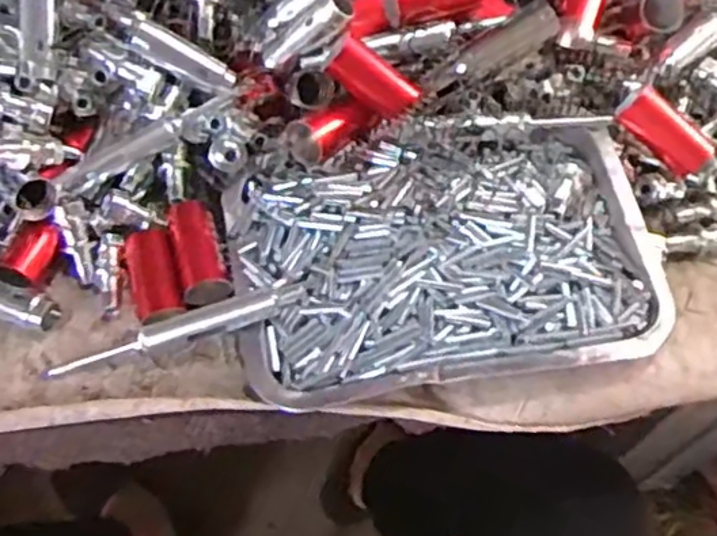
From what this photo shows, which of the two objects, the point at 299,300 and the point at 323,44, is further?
the point at 323,44

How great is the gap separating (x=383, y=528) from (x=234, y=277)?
0.473 m

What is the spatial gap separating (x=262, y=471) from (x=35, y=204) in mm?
590

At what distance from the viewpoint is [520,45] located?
1.709 feet

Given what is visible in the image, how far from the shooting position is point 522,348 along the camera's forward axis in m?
0.461

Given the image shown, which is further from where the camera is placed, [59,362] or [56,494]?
[56,494]

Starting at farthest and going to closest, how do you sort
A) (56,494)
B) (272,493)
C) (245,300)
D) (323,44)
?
(272,493), (56,494), (323,44), (245,300)

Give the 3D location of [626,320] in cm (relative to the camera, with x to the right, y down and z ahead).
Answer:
(16.1, 3.2, 47.3)

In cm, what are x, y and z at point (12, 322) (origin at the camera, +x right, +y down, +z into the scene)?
(-20.9, 3.3, 48.1)

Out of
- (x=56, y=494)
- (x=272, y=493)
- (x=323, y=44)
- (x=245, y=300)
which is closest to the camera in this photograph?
(x=245, y=300)

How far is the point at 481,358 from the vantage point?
458 mm

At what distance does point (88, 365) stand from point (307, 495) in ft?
1.988

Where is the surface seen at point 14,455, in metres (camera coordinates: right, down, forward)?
(-0.199, 0.108, 0.462)

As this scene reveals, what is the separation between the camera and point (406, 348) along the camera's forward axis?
46.1cm

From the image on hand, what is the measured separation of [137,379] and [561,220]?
278 millimetres

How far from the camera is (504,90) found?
0.530 meters

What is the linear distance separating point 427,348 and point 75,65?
0.297 metres

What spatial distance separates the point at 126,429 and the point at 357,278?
15.9 cm

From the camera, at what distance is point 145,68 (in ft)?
1.703

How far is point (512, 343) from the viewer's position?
0.463 metres

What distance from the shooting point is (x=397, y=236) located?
480 mm

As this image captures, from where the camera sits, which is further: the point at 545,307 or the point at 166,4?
the point at 166,4

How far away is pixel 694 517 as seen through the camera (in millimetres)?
921
